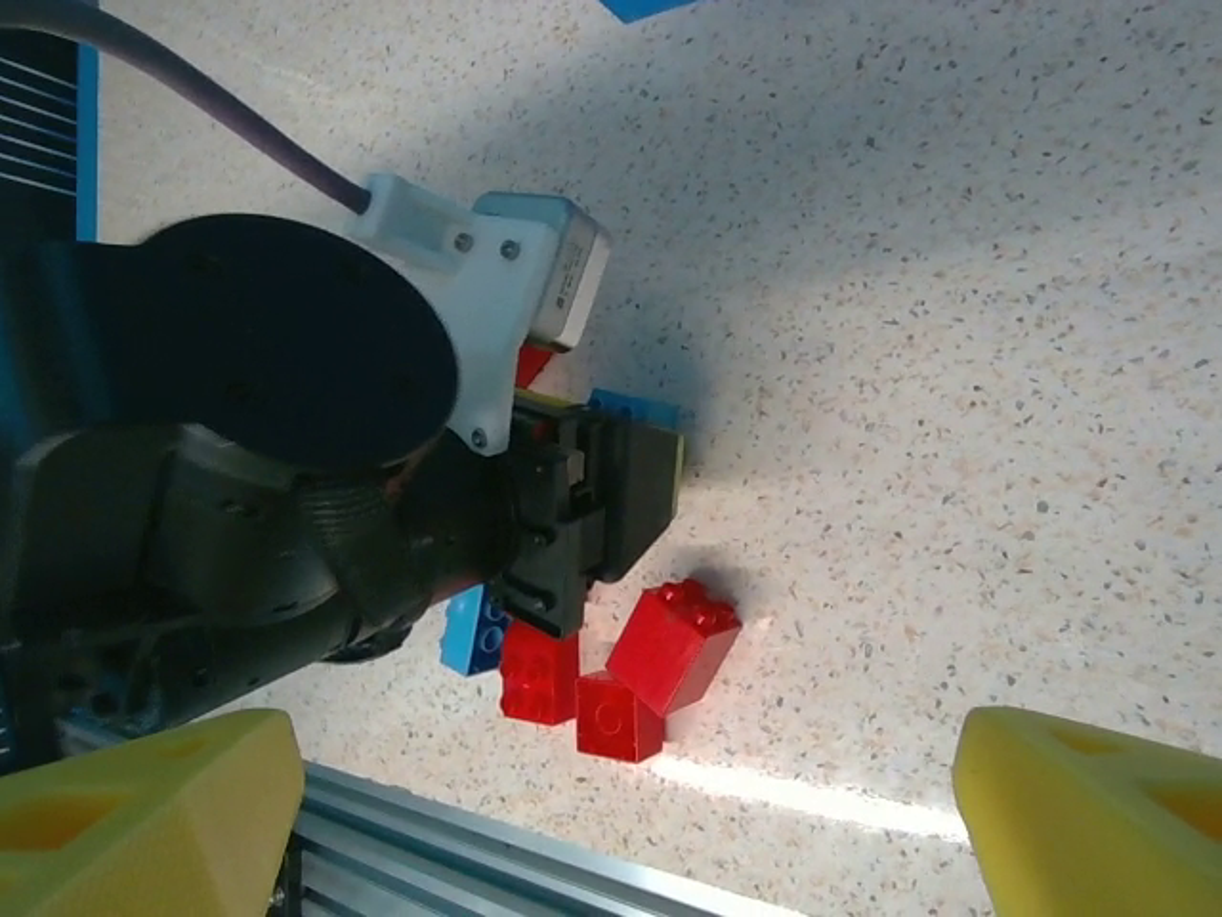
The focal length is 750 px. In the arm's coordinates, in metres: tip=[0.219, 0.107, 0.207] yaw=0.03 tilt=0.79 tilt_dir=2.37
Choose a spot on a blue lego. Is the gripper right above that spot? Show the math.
Blue lego: at (478, 625)
Where the gripper would land: (958, 601)
Error right in the image ≈ -0.200 m
Error up in the image ≈ -0.018 m
Image right, in the arm's axes = (cos(yaw), sin(yaw)) = (cos(0.03), sin(0.03)) = (1.000, 0.030)
Image up, in the arm's axes = (-sin(yaw), cos(yaw)) = (-0.030, 1.000)
Move = error right × image right + error up × image up = -0.200 × (1.000, 0.030) + (-0.018) × (-0.030, 1.000) = (-0.199, -0.024) m
New position = tip + move = (0.219, 0.107) + (-0.199, -0.024) = (0.020, 0.083) m
Length of the move = √((-0.199)² + (-0.024)²) = 0.200 m
Lined up (within 0.02 m)? 0.200 ≥ 0.02, so no
